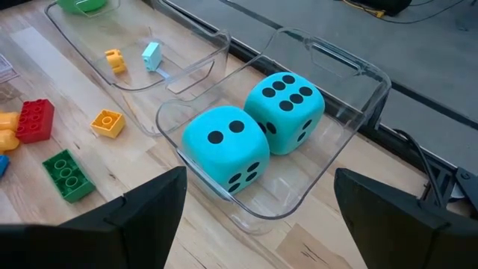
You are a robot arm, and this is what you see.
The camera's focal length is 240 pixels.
[INFO] lateral move to align with the green brick (m; use signs: + is right): -0.217
[INFO] TCP-closest the yellow block seen at 9,141 or the yellow-orange block seen at 108,123: yellow-orange block
[INFO] depth of the green brick (m): 0.299
[INFO] Vertical TCP aim correction toward the green brick (wrist cam): down
